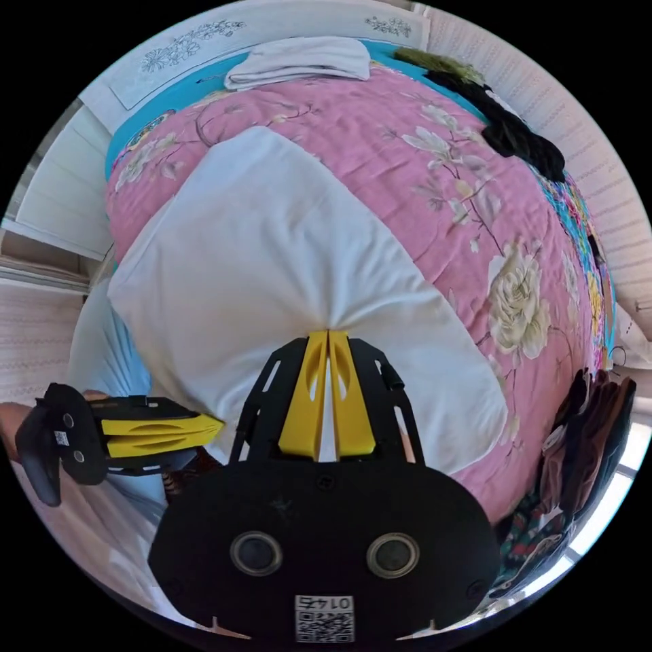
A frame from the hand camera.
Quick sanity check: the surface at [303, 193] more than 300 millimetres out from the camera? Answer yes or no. no
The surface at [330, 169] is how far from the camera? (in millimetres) 162
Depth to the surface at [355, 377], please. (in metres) 0.085
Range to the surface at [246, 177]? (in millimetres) 147
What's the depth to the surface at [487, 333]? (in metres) 0.175
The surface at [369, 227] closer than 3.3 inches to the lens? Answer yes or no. no
